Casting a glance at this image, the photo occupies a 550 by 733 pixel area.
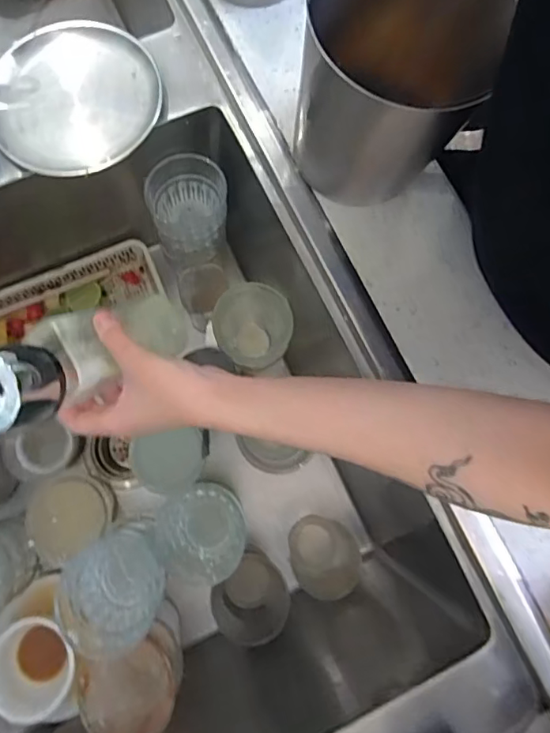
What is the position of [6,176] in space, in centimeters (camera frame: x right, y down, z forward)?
(-25.5, -18.2, 45.4)

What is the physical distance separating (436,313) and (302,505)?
0.396 metres

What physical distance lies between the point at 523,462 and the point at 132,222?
1.907ft

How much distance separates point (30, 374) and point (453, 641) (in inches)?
15.05

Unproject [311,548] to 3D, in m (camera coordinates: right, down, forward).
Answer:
(0.039, 0.206, 0.715)

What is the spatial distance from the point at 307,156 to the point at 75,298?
0.414m

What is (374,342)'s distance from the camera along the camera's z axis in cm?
45.4

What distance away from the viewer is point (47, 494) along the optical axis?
615 millimetres

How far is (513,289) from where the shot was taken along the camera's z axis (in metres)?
0.394

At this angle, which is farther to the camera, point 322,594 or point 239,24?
point 322,594

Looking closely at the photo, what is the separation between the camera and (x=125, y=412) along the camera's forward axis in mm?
391

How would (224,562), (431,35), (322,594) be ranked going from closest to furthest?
(431,35), (224,562), (322,594)

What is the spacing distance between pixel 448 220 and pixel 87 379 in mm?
331

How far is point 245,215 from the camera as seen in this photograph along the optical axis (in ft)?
2.297

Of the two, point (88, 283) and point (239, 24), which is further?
point (88, 283)

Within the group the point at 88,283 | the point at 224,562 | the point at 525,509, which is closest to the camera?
the point at 525,509

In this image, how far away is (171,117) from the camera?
48.1 centimetres

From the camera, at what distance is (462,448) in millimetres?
327

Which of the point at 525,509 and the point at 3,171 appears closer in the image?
the point at 525,509

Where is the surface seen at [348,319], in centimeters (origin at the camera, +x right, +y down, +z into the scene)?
(6.0, -4.6, 45.8)

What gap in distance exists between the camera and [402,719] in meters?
0.445

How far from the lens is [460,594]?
0.541m
